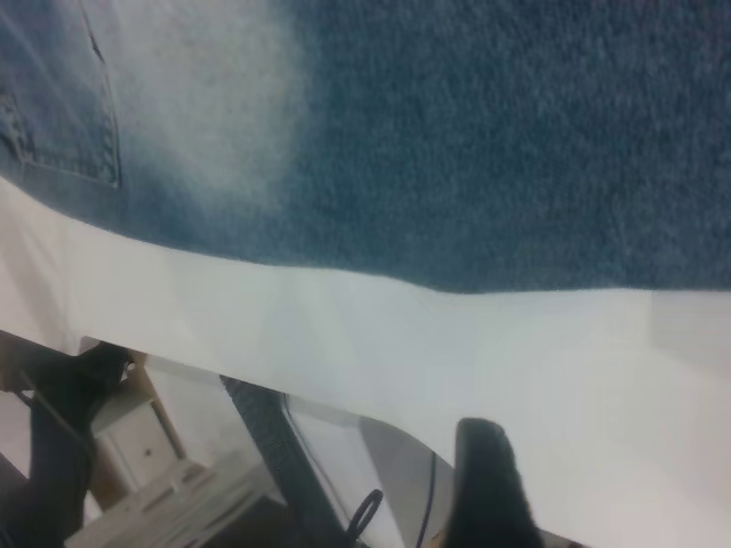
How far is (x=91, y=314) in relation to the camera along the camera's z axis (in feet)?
1.474

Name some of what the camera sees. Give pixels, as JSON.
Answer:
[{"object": "black stand", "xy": [270, 441]}, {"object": "cable", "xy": [366, 514]}]

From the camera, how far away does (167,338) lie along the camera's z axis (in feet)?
1.258

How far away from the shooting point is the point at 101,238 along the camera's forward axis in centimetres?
38.1

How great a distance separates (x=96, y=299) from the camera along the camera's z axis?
432 millimetres

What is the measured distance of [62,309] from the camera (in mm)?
488
